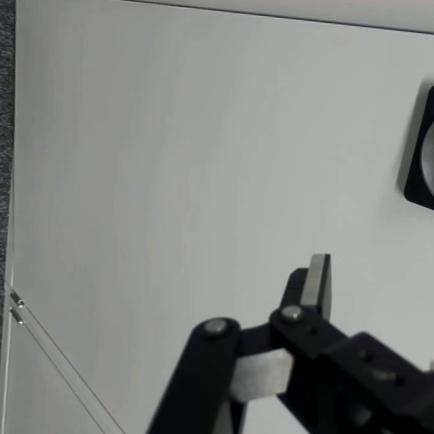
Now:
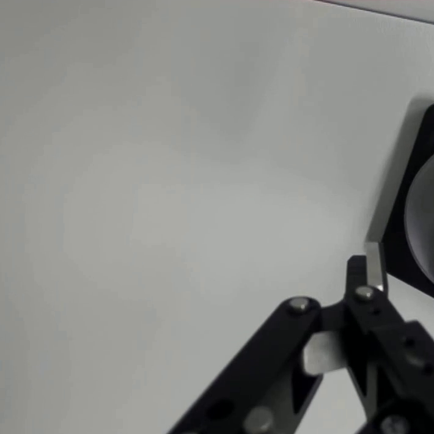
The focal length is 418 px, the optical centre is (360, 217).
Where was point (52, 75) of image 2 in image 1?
[164, 93]
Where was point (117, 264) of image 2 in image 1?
[219, 224]
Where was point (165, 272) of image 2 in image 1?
[257, 224]
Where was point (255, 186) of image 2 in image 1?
[318, 154]
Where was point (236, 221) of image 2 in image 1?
[307, 180]
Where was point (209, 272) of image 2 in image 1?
[288, 219]
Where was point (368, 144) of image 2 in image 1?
[394, 116]
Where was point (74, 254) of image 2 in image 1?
[186, 222]
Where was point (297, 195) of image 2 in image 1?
[348, 157]
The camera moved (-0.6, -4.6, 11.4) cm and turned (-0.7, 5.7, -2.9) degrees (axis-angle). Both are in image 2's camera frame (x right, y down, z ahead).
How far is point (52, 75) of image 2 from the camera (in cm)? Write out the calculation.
Match in image 1: (164, 93)
Lens distortion: small
With the camera's turn undone = (164, 93) rotated by (0.7, -5.7, 2.9) degrees = (117, 69)
Shift in x = 117 − 52 = 65 px
Pixels from centre = 117 − 360 = -243 px
Depth = (focal length × move right − pixels from centre × move ahead) / shift = (418 × (-0.6) − (-243) × 11.4) / 65 = (-250.8 − (-2770.2)) / 65 = 2519.4 / 65 = 38.8 cm
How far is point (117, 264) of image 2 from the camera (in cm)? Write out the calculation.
Match in image 1: (219, 224)
Lens distortion: small
With the camera's turn undone = (219, 224) rotated by (0.7, -5.7, 2.9) degrees = (171, 211)
Shift in x = 171 − 117 = 54 px
Pixels from centre = 171 − 360 = -189 px
Depth = (focal length × move right − pixels from centre × move ahead) / shift = (418 × (-0.6) − (-189) × 11.4) / 54 = (-250.8 − (-2154.6)) / 54 = 1903.8 / 54 = 35.3 cm
